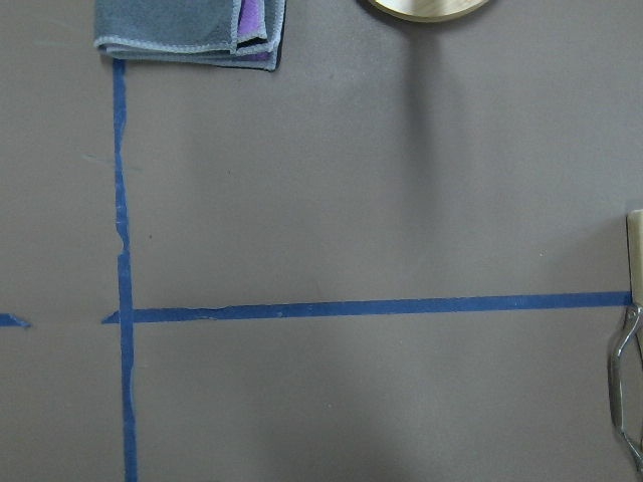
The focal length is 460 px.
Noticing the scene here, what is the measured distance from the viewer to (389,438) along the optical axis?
0.33 m

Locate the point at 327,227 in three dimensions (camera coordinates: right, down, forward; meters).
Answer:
(0.003, -0.009, 0.332)

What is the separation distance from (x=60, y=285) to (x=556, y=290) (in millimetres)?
357

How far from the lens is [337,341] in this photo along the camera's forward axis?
0.33 m

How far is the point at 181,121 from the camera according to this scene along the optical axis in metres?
0.34

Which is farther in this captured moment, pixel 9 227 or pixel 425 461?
pixel 9 227

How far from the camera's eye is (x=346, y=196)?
0.33 m

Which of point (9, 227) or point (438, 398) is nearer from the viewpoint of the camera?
point (438, 398)

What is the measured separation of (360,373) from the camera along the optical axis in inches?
12.99

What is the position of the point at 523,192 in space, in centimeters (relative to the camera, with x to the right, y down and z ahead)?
(14.0, -3.3, 32.4)

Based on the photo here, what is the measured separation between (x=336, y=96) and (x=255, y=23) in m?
0.07

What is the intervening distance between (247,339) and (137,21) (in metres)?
0.24

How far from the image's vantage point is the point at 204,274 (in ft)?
1.11

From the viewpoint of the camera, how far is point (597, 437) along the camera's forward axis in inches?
12.53

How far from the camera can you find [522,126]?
1.064 feet

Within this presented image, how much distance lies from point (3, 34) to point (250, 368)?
1.026 ft

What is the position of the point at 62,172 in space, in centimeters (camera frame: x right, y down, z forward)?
(-19.3, -5.0, 34.5)

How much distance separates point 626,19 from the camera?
32.0 cm

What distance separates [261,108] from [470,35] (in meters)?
0.16

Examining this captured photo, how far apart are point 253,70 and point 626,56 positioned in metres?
0.26
